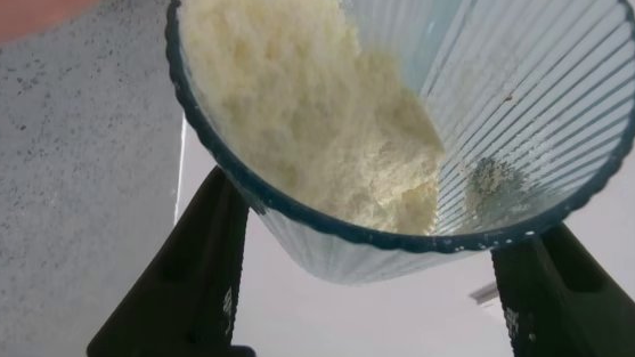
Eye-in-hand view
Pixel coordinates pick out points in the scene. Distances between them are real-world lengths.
Compute the norm of the vector from pixel (x=94, y=254) to pixel (x=76, y=332).
~5.7 inches

What depth does the camera see pixel (x=64, y=161) at?
~10.4 inches

I want to know how far pixel (x=64, y=161) is from pixel (x=618, y=329).
~12.2 inches

Depth ordering question: pixel (x=179, y=170) in front of pixel (x=618, y=329) relative to the camera?
No

Depth reading at pixel (x=94, y=254)?
~15.2 inches

What's the depth to pixel (x=83, y=265)?
~14.9 inches

